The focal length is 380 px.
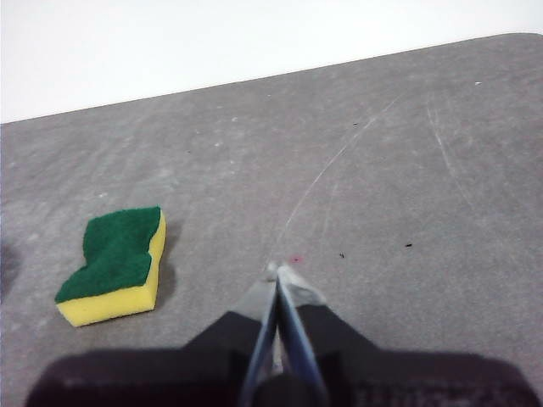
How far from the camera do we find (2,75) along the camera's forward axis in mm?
725

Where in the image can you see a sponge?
[118, 264]

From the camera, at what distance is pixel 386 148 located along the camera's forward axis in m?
0.436

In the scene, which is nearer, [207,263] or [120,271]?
[120,271]

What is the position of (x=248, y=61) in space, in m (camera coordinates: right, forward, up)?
(-0.057, 0.729, 0.269)

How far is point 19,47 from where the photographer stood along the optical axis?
27.47 inches

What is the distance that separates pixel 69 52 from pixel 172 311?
63.2 cm

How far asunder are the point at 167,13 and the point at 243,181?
425 millimetres

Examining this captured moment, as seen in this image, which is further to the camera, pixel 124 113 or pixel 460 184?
pixel 124 113

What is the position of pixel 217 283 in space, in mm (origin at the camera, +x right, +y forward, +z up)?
(-48, 304, -65)

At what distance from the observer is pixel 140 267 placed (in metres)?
0.287

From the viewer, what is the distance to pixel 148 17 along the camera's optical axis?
2.226 ft

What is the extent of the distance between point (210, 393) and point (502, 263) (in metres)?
0.278

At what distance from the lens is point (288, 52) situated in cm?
72.3

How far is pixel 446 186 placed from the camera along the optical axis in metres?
0.358

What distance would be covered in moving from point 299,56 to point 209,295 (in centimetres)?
56.4

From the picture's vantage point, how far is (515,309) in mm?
241
